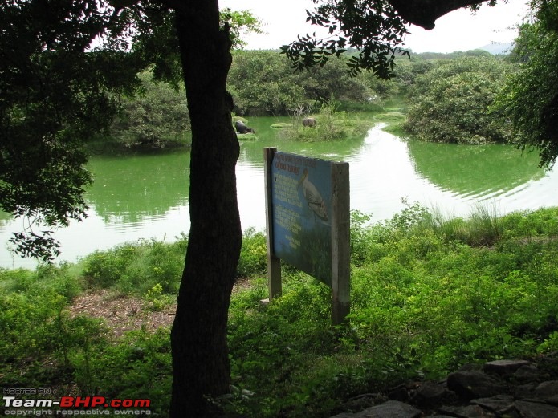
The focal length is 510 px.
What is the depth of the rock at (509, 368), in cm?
291.2
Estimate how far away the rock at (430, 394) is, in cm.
270.5
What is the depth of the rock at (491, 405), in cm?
247.9
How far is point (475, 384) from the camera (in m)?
2.72
